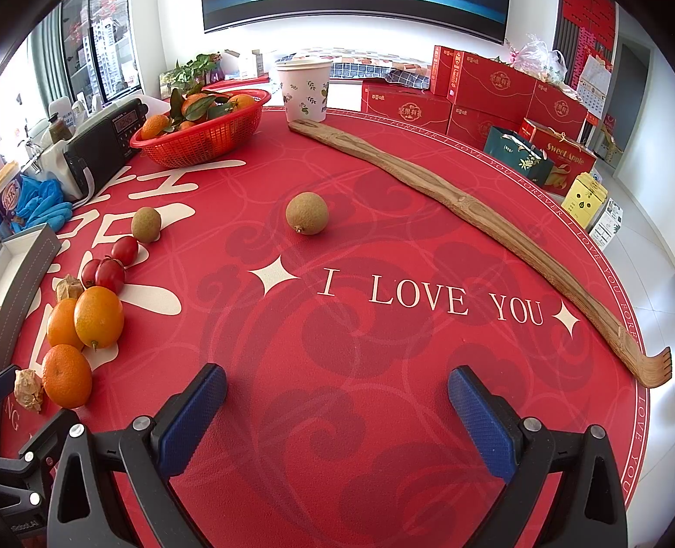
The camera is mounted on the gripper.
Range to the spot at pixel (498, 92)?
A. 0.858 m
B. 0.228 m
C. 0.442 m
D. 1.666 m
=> A
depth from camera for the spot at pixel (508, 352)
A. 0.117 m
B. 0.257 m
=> A
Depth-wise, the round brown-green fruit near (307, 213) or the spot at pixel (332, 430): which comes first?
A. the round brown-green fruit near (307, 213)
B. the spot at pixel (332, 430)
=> B
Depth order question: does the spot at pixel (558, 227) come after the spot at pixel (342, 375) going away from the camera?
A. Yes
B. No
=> A
